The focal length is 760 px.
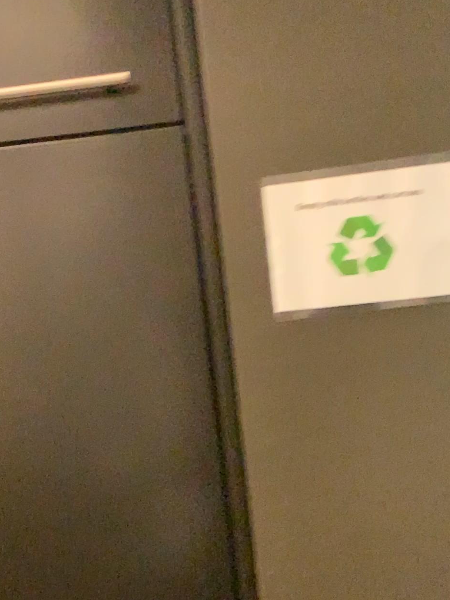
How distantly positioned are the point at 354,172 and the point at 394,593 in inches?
18.2

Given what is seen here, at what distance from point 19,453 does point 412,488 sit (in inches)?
17.3

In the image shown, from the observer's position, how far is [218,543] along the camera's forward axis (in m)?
0.85

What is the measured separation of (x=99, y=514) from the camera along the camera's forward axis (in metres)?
0.85

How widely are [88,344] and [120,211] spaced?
15 cm

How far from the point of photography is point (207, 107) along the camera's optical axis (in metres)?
0.81

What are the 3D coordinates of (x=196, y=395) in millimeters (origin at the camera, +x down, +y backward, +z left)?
(105, -836, 31)

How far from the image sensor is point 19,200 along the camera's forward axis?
2.74ft

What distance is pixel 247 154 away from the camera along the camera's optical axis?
2.67ft

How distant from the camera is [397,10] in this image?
79 centimetres

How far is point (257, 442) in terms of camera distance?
0.84m

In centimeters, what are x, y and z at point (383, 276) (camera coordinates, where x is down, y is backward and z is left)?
(-2, -81, -17)

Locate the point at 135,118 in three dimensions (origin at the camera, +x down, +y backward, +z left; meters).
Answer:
(-0.19, -0.82, 0.10)

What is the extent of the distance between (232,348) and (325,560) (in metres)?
0.26

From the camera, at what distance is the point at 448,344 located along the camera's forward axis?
2.65 ft

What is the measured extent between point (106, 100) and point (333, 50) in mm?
243

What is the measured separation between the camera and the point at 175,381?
84cm

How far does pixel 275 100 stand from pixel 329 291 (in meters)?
0.21
